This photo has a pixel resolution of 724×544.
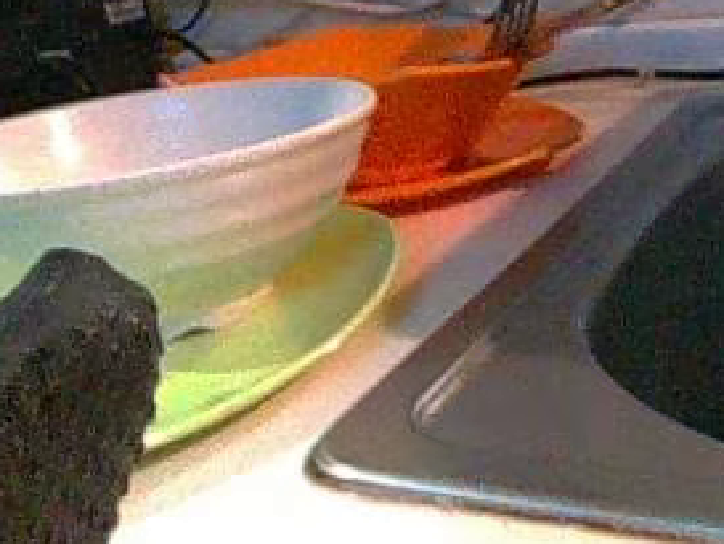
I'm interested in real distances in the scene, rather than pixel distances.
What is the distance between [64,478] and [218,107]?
1.107ft

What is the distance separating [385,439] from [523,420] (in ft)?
0.114

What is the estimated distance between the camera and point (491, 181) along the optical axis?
496mm

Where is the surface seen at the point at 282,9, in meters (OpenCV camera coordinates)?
(-0.057, -0.187, 0.750)

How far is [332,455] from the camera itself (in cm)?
26.6

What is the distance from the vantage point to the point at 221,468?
0.275m

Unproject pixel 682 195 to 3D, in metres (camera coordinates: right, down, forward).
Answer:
(0.138, -0.033, 0.449)

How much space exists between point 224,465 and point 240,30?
0.550 metres

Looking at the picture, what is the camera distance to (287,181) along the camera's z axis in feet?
1.026

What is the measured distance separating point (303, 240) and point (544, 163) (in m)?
0.195

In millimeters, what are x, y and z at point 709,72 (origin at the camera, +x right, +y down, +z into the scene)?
(204, -117, 608)

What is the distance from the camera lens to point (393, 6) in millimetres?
697

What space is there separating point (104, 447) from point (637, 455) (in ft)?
0.580

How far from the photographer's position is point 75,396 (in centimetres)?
8.5

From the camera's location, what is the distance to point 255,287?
0.349m

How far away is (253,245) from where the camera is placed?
32.0cm

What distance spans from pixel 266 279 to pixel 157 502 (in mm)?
97

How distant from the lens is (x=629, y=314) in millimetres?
373
